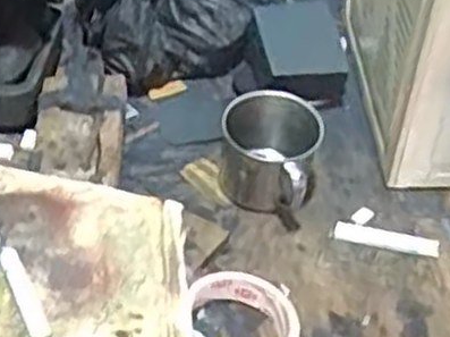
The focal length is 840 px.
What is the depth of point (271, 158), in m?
0.696
